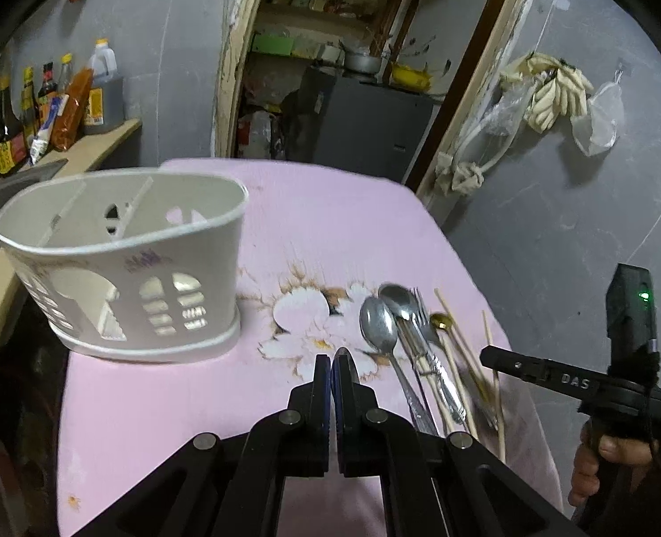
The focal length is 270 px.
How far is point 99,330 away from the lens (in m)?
0.136

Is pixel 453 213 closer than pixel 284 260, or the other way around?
pixel 284 260

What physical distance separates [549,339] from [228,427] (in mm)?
781

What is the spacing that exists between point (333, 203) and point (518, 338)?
686mm

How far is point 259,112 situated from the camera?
56.17 inches

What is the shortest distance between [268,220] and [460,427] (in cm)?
29.9

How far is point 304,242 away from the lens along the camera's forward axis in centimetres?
31.0

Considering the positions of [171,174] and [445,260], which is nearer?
[171,174]

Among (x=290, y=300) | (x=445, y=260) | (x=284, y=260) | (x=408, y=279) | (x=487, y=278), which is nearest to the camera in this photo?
(x=290, y=300)

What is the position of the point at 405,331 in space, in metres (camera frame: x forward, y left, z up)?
(0.259, -0.075, -0.062)

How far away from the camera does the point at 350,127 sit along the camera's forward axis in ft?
3.377

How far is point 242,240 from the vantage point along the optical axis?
0.281 metres

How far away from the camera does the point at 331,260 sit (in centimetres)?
30.3

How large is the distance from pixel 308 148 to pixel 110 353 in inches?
47.21

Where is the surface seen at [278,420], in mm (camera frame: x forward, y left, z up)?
(73, 16, -46)

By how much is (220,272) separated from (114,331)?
96 mm

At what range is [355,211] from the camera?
1.270ft

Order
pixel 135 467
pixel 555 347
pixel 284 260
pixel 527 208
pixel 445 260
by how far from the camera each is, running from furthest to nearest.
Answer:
1. pixel 527 208
2. pixel 555 347
3. pixel 445 260
4. pixel 284 260
5. pixel 135 467

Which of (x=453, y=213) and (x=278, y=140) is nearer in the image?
(x=453, y=213)

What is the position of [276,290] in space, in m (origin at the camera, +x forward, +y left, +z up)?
(0.252, 0.051, -0.020)

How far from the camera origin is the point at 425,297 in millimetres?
309

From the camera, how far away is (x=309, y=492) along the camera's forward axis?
137mm

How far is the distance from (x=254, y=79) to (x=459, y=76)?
1325 mm
